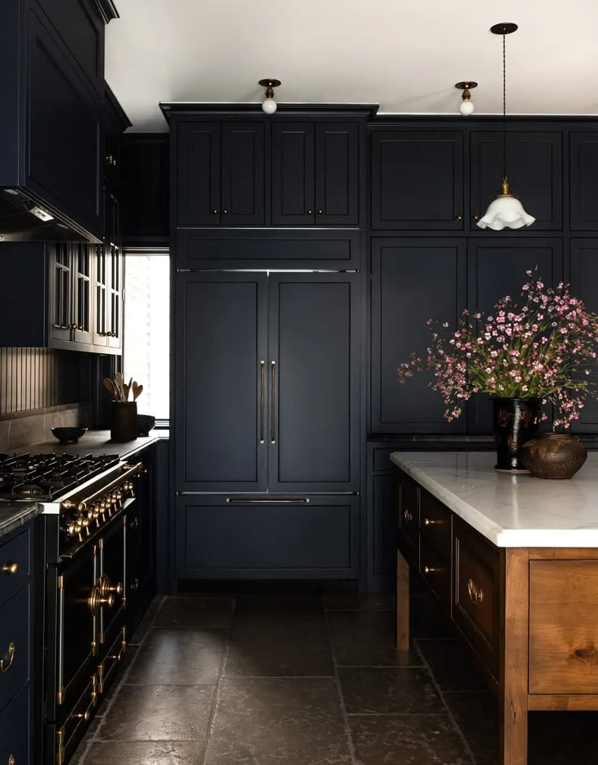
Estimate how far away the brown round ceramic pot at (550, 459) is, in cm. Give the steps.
Endpoints: (521, 456), (587, 456)
Actual size ≈ 22.8 cm
Apparent size = 587 - 521 = 66 px
Focal length ≈ 750 px
Depth = focal length · actual size / apparent size = 750 · 22.8 / 66 = 259.1 cm
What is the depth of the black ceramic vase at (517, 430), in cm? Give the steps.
Endpoints: (516, 398), (516, 472)
Actual size ≈ 27.7 cm
Apparent size = 472 - 398 = 74 px
Depth = focal length · actual size / apparent size = 750 · 27.7 / 74 = 280.7 cm
